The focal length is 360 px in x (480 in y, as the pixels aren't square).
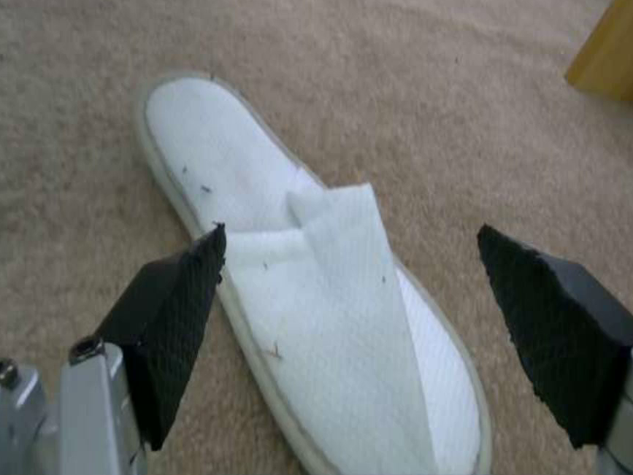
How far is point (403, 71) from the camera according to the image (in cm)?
42.8

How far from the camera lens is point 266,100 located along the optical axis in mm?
326

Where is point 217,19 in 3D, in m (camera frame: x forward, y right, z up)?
(0.376, -0.104, 0.172)

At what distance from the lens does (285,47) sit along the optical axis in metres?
0.383

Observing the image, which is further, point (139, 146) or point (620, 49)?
point (620, 49)

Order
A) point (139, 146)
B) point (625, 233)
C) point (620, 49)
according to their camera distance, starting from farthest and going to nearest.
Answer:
point (620, 49) > point (625, 233) > point (139, 146)

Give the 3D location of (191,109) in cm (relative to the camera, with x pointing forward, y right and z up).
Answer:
(26.4, -9.2, 7.1)

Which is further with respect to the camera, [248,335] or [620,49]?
[620,49]

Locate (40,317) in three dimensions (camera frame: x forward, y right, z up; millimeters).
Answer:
(179, -138, -30)

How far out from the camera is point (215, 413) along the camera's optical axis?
0.577 feet

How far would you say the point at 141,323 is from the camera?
82 millimetres

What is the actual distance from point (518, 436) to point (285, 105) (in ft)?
0.867

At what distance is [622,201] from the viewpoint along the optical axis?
1.323ft

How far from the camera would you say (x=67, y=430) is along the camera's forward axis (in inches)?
2.43

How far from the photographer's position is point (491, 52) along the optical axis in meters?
0.539

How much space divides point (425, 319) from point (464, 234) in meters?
0.105

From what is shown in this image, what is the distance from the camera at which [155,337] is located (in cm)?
8.3

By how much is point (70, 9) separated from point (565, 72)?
2.271 ft

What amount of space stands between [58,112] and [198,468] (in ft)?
0.702

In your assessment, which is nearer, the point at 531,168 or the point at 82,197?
the point at 82,197

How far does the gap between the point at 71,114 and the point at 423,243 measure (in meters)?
0.268

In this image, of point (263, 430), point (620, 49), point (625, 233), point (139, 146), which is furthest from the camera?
point (620, 49)

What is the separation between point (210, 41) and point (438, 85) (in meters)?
0.265
